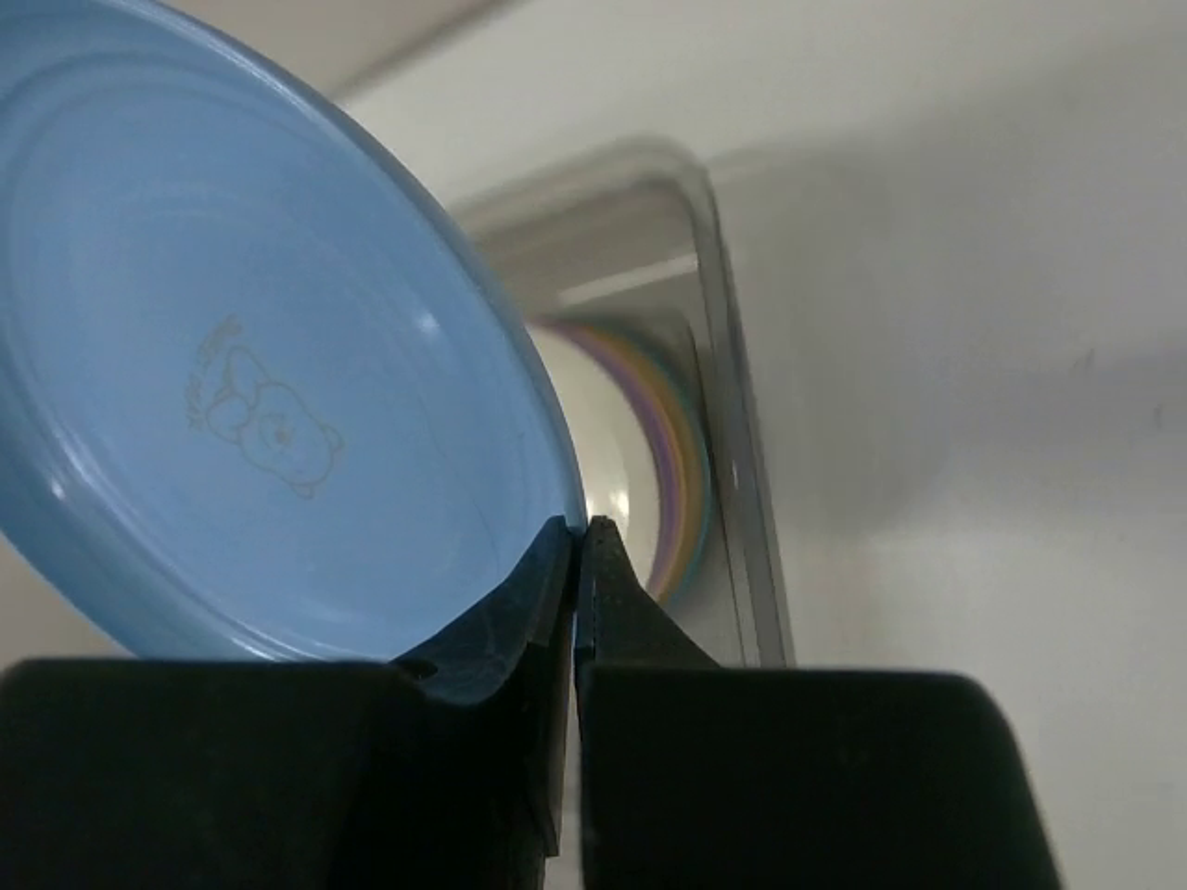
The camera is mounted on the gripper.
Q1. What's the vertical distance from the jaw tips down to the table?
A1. 0.27 meters.

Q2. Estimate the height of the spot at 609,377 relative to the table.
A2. 0.06 meters.

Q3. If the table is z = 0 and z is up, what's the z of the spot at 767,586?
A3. 0.00 meters.

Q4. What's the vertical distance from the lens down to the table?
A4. 0.40 meters.

